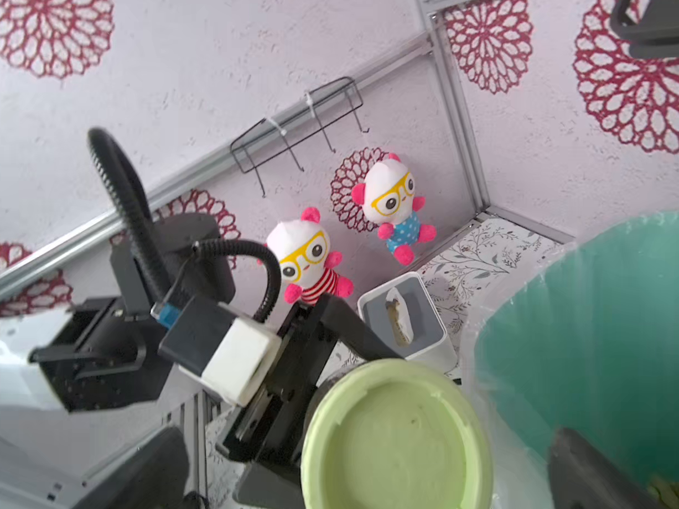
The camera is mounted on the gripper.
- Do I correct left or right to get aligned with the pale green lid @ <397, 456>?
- Right, that's it.
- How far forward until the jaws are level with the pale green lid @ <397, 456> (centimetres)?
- The pale green lid @ <397, 456> is 3.3 centimetres ahead.
